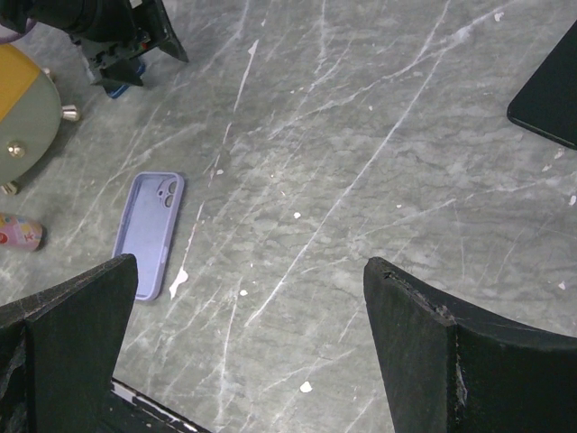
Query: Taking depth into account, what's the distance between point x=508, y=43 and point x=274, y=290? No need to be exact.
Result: 316 mm
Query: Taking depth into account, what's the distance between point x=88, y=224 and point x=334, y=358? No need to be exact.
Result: 362 mm
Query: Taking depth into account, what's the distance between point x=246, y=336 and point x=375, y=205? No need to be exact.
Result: 177 mm
